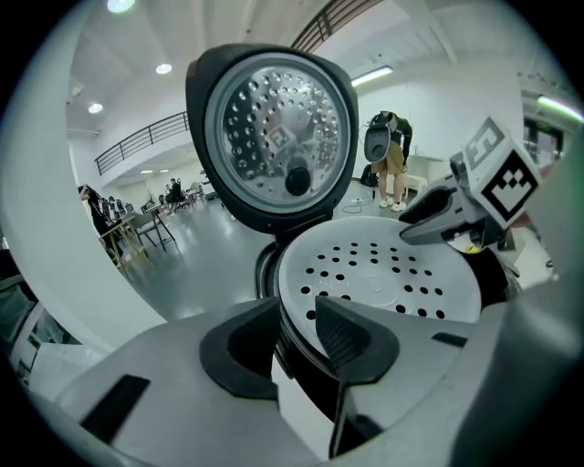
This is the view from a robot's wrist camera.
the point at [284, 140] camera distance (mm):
168
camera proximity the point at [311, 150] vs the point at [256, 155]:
point at [256, 155]
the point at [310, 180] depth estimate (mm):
221
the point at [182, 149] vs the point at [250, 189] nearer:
point at [250, 189]
